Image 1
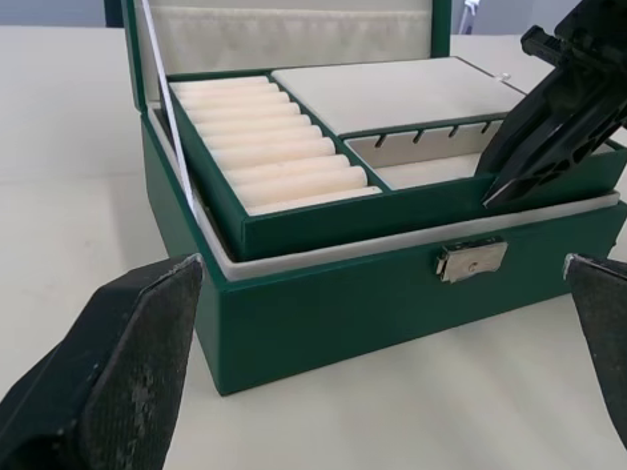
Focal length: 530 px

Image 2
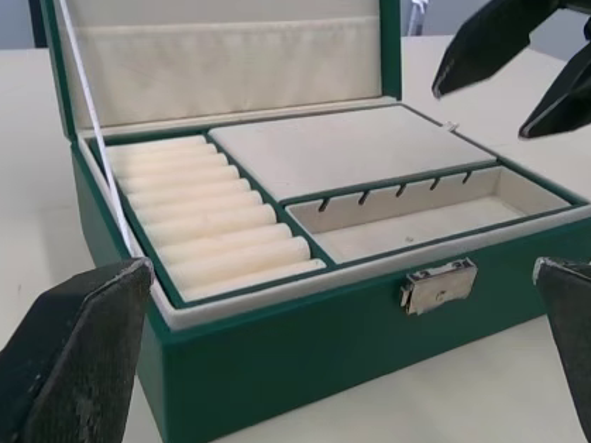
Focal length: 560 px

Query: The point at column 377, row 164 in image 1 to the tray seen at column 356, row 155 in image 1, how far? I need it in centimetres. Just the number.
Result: 3.5
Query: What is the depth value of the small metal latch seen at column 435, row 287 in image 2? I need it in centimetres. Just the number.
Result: 21.8
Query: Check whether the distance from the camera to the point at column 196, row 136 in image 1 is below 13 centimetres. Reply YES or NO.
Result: NO
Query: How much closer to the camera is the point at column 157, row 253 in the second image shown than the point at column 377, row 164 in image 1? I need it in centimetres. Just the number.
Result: 5.4
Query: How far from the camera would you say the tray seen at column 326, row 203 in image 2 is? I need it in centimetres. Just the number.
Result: 27.0
